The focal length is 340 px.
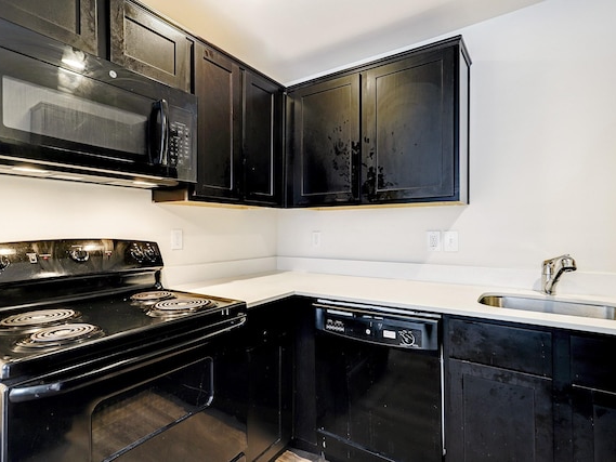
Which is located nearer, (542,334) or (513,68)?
(542,334)

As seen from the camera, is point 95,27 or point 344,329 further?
point 344,329

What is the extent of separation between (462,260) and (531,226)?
0.39 meters

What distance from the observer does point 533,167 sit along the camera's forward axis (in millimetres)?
1861

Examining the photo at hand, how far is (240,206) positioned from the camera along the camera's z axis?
6.71 feet

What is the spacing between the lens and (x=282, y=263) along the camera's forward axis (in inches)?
109

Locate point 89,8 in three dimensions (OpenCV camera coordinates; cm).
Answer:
(-83, -84, 128)

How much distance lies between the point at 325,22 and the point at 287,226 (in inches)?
56.8

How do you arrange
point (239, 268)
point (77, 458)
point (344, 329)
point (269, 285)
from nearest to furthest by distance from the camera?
point (77, 458) < point (344, 329) < point (269, 285) < point (239, 268)

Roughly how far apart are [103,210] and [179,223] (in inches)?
17.5

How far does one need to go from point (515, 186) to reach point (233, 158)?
5.13 ft

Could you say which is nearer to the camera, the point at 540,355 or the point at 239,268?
the point at 540,355

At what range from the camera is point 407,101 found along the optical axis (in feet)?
6.16

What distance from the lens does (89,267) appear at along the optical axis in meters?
1.51

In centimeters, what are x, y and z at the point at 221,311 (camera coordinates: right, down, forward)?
(-35, 32, 138)

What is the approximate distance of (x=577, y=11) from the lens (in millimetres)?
1769

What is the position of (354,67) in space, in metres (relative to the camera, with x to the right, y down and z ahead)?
(0.27, -0.97, 2.04)

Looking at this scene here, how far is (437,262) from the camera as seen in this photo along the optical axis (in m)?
2.13

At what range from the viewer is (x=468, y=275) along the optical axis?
6.61 ft

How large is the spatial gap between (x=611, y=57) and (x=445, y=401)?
5.93ft

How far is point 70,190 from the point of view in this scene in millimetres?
1539

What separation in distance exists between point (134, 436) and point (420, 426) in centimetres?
116

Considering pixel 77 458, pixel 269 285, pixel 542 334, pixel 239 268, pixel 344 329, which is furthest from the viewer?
pixel 239 268
